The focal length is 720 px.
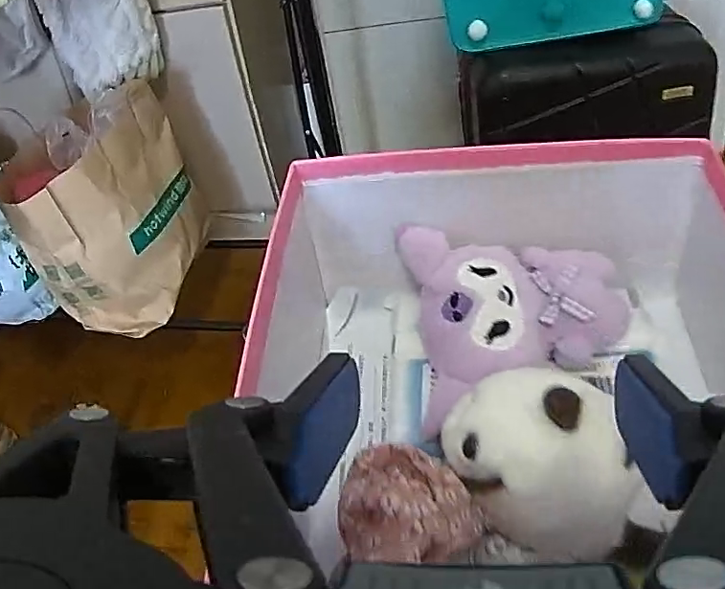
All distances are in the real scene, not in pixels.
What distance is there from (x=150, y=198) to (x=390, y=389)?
0.842 m

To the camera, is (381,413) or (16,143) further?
(16,143)

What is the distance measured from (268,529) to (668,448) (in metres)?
0.067

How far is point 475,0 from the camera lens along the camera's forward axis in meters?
0.834

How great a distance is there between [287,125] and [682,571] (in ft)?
4.564

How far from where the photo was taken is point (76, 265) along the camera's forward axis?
1.038m

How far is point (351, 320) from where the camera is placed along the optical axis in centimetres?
39.8

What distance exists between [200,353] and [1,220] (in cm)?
43.2

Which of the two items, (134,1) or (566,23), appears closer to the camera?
(566,23)

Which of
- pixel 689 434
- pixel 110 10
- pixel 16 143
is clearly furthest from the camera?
pixel 16 143

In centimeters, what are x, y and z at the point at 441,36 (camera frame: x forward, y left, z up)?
(105.9, -11.8, 40.0)

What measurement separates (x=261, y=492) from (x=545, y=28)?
898mm

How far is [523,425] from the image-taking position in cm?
25.4

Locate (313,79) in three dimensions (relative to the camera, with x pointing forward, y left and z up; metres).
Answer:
(1.114, 0.084, 0.343)

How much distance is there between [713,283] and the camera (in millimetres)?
308

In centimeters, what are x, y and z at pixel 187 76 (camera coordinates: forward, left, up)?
(123.0, 32.7, 38.4)

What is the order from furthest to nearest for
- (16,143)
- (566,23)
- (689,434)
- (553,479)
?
(16,143), (566,23), (553,479), (689,434)

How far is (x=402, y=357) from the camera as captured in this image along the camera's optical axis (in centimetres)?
35.7

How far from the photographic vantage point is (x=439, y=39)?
106.3 centimetres

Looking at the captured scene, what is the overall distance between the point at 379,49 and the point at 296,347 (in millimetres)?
853

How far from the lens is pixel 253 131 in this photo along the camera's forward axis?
1.306 m

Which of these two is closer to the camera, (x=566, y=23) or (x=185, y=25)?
(x=566, y=23)

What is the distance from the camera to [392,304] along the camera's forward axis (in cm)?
38.7
